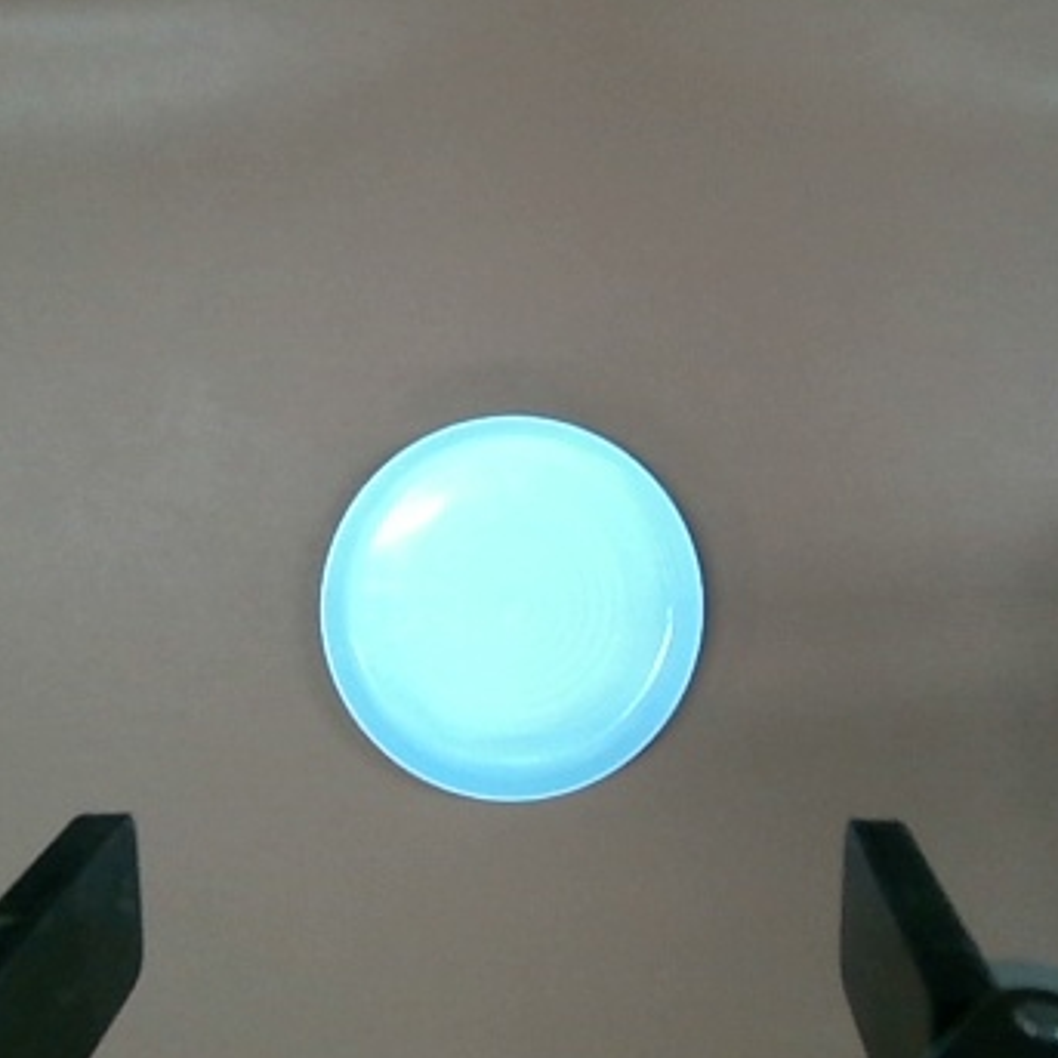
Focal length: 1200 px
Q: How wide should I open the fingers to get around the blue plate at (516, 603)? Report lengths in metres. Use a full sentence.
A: The physical width of the blue plate at (516, 603) comes out to 0.186 metres.
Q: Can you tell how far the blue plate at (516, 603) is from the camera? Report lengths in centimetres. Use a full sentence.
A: From where the picture was taken, the blue plate at (516, 603) is about 59.3 centimetres away.
